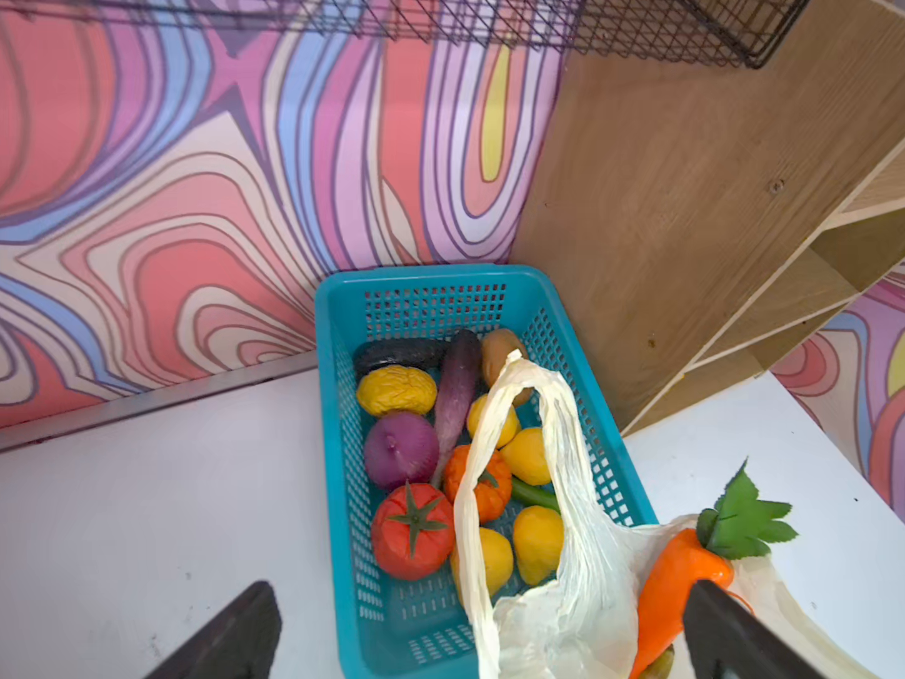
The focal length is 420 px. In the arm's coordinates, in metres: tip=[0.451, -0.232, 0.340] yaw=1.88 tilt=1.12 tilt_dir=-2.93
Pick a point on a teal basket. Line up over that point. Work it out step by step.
Teal basket: pixel (404, 634)
Spot straight below the gripper: (402, 673)
Error right in the image: about 0.006 m
Error up in the image: about 0.031 m
Image right, in the arm's axes = (cos(yaw), sin(yaw)) = (cos(1.88), sin(1.88)) = (-0.304, 0.953)
Image up, in the arm's axes = (-sin(yaw), cos(yaw)) = (-0.953, -0.304)
Move = error right * image right + error up * image up = 0.006 * (-0.304, 0.953) + 0.031 * (-0.953, -0.304) = (-0.031, -0.004) m
New position = tip + move = (0.451, -0.232) + (-0.031, -0.004) = (0.420, -0.236) m
Distance to move = sqrt((-0.031)^2 + (-0.004)^2) = 0.031 m
Lined up before moving (within 0.02 m)? 0.031 >= 0.02, so no
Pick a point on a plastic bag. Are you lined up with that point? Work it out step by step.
Plastic bag: pixel (554, 639)
Spot straight below the gripper: (402, 673)
Error right in the image: about 0.075 m
Error up in the image: about 0.012 m
Image right, in the arm's axes = (cos(yaw), sin(yaw)) = (cos(1.88), sin(1.88)) = (-0.304, 0.953)
Image up, in the arm's axes = (-sin(yaw), cos(yaw)) = (-0.953, -0.304)
Move = error right * image right + error up * image up = 0.075 * (-0.304, 0.953) + 0.012 * (-0.953, -0.304) = (-0.034, 0.068) m
New position = tip + move = (0.451, -0.232) + (-0.034, 0.068) = (0.417, -0.164) m
Distance to move = sqrt((-0.034)^2 + 0.068^2) = 0.076 m
Lined up (within 0.02 m)? 0.076 >= 0.02, so no
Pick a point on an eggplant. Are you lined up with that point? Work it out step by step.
Eggplant: pixel (412, 352)
Spot straight below the gripper: (402, 673)
Error right in the image: about -0.015 m (measured in the arm's xy plane; from this camera angle, the point appears right of the landing spot)
Error up in the image: about 0.289 m
Image right, in the arm's axes = (cos(yaw), sin(yaw)) = (cos(1.88), sin(1.88)) = (-0.304, 0.953)
Image up, in the arm's axes = (-sin(yaw), cos(yaw)) = (-0.953, -0.304)
Move = error right * image right + error up * image up = -0.015 * (-0.304, 0.953) + 0.289 * (-0.953, -0.304) = (-0.271, -0.102) m
New position = tip + move = (0.451, -0.232) + (-0.271, -0.102) = (0.180, -0.334) m
Distance to move = sqrt((-0.271)^2 + (-0.102)^2) = 0.290 m
Lined up (within 0.02 m)? 0.290 >= 0.02, so no
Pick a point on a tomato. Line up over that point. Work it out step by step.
Tomato: pixel (412, 519)
Spot straight below the gripper: (402, 673)
Error right in the image: about 0.000 m
Error up in the image: about 0.105 m
Image right, in the arm's axes = (cos(yaw), sin(yaw)) = (cos(1.88), sin(1.88)) = (-0.304, 0.953)
Image up, in the arm's axes = (-sin(yaw), cos(yaw)) = (-0.953, -0.304)
Move = error right * image right + error up * image up = 0.000 * (-0.304, 0.953) + 0.105 * (-0.953, -0.304) = (-0.100, -0.032) m
New position = tip + move = (0.451, -0.232) + (-0.100, -0.032) = (0.351, -0.264) m
Distance to move = sqrt((-0.100)^2 + (-0.032)^2) = 0.105 m
Lined up before moving (within 0.02 m)? 0.105 >= 0.02, so no
